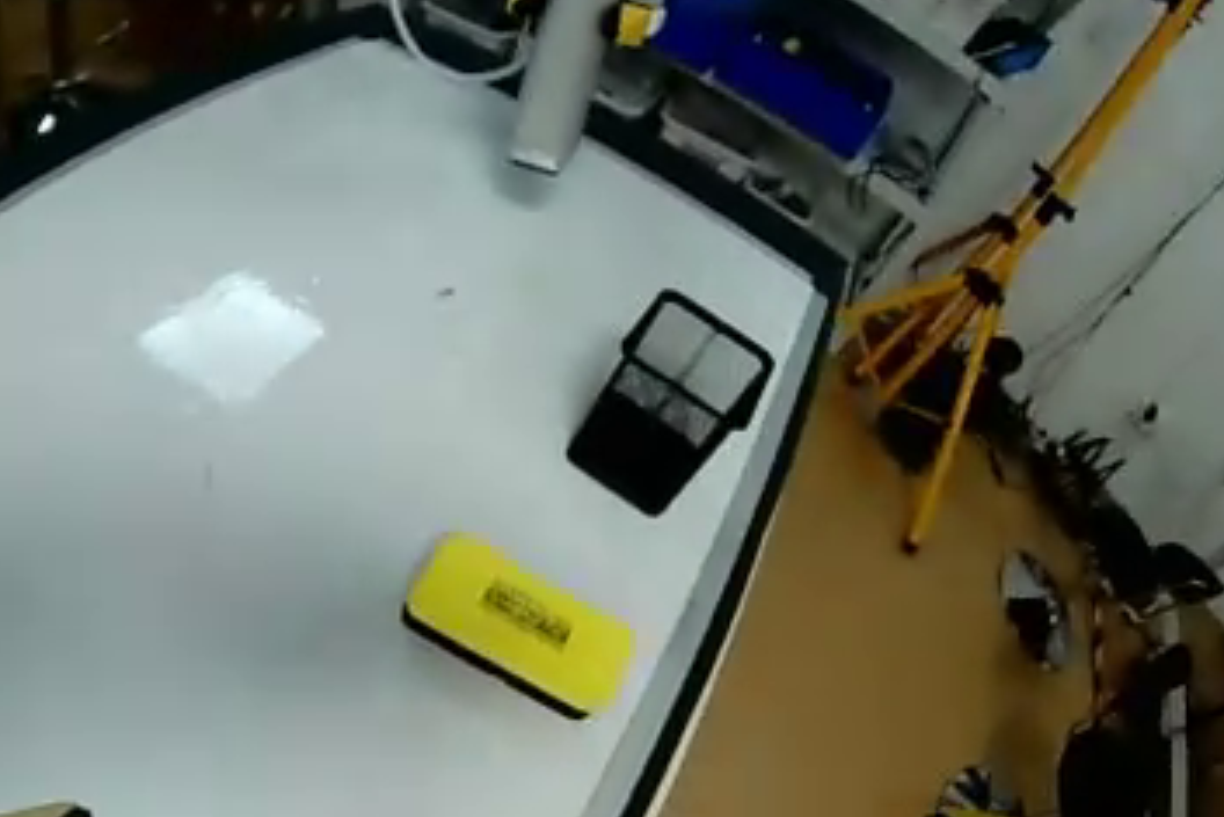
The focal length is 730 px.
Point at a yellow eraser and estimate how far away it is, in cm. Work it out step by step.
Location: (516, 627)
Opposite edges: (423, 572), (620, 681)
Span in pixels = √((620 − 423)² + (681 − 572)²) = 225 px
Actual span ≈ 11.1 cm
Distance = focal length × actual span ÷ span in pixels = 730 × 11.1 ÷ 225 = 36.0 cm
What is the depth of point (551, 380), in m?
0.482
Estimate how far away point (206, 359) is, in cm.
41.2
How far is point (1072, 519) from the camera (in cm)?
206.9
